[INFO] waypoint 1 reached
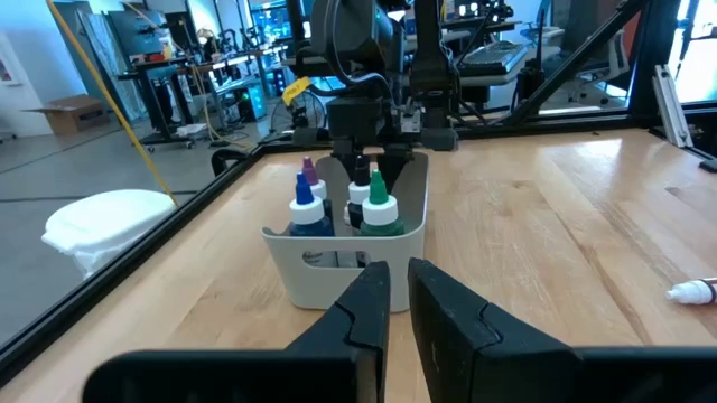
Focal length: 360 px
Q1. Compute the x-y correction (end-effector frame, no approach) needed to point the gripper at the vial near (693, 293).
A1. 24.0 centimeters to the right, then 10.0 centimeters down

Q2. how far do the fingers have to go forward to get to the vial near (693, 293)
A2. 13.7 centimeters

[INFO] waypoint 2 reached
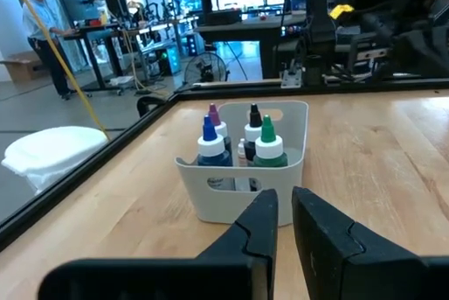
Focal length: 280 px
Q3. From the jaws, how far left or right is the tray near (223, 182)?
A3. 4.5 centimeters to the left

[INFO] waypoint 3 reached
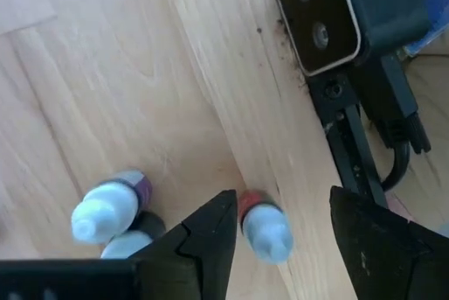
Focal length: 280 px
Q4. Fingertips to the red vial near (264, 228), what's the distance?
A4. 1.7 centimeters

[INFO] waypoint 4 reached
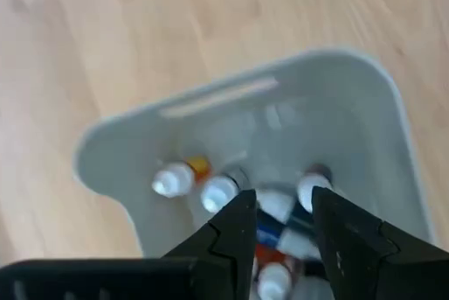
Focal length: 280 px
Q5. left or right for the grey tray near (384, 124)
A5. right

